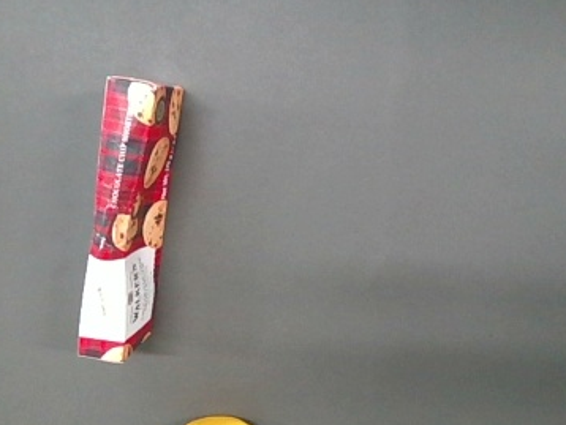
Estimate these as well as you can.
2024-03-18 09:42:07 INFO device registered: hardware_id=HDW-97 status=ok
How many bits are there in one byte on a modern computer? Eight bits
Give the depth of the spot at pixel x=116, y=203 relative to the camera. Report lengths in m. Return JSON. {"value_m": 0.478}
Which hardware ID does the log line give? HDW-97
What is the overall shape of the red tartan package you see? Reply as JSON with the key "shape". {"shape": "long rectangular box"}
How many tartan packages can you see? Just one
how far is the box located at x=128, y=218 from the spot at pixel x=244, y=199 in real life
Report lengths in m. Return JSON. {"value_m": 0.113}
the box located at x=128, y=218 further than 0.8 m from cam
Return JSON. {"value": false}
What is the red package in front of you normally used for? It is used to hold and protect chocolate chip cookies until someone eats them.
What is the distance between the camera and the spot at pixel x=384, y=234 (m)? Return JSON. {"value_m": 0.565}
